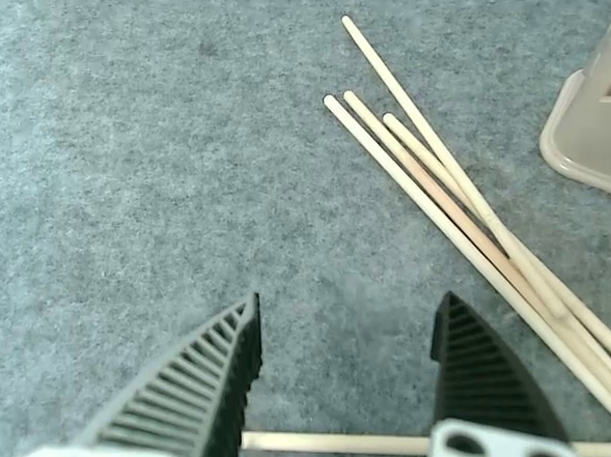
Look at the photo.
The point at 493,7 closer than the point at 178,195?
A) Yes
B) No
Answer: B
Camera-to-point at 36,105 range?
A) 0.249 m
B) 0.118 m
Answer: A
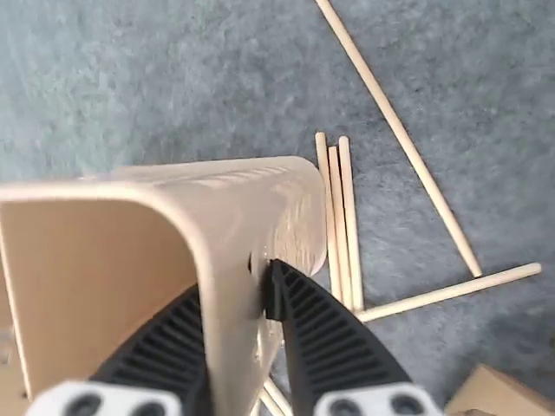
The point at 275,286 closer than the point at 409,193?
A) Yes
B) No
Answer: A
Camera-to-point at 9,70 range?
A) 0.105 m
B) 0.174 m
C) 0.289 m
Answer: C
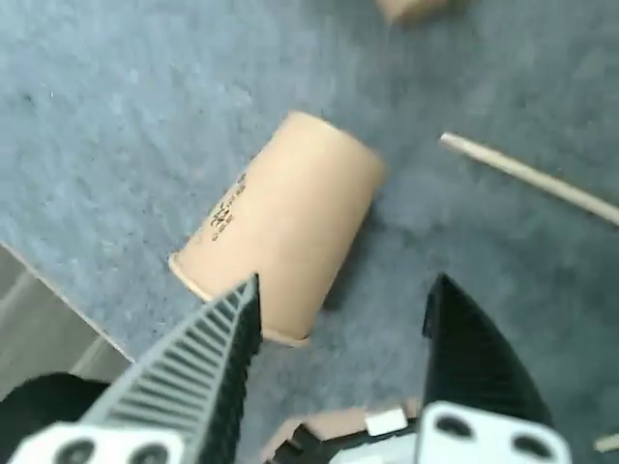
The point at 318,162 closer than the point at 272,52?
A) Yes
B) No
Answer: A
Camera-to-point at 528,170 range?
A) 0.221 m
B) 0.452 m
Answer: A
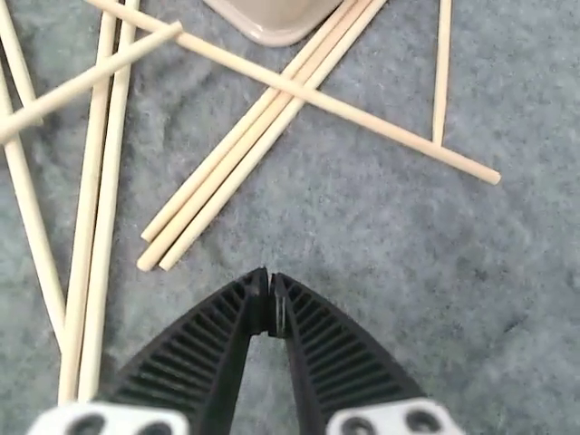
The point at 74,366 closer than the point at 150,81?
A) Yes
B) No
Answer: A
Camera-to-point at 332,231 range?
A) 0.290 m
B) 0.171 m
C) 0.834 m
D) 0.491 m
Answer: B
